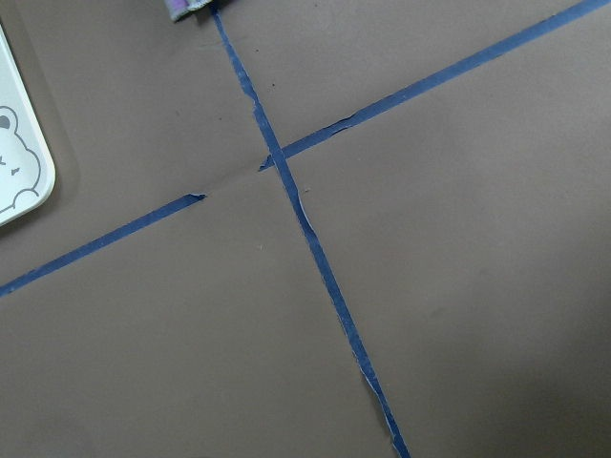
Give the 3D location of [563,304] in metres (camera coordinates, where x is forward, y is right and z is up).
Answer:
(0.335, 0.195, -0.059)

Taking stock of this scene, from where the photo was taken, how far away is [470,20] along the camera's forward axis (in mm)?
346

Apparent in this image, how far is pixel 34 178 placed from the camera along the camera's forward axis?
42.1 centimetres

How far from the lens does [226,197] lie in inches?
15.20

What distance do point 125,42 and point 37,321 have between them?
0.909 ft

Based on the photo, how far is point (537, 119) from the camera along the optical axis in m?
0.34

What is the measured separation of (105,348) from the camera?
411 mm

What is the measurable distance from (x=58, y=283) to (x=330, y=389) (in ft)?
0.90

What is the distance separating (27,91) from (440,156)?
391mm

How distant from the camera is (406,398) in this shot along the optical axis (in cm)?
35.8

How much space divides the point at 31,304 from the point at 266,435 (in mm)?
258

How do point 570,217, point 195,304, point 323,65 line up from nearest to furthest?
1. point 570,217
2. point 323,65
3. point 195,304

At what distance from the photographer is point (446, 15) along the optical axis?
35.0 centimetres

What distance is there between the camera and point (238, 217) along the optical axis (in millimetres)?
384

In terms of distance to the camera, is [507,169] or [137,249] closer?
[507,169]

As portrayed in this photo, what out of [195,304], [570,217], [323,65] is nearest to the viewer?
[570,217]

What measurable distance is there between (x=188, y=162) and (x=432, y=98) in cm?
21.5

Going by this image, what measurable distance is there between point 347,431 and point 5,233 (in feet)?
1.23

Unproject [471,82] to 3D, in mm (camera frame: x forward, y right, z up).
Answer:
(347, 129, 114)

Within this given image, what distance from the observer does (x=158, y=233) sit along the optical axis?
0.40 m

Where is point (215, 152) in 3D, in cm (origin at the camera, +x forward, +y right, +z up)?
(38.8, -8.0, 6.6)

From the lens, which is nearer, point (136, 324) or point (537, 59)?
point (537, 59)

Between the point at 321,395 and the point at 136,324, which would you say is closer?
the point at 321,395
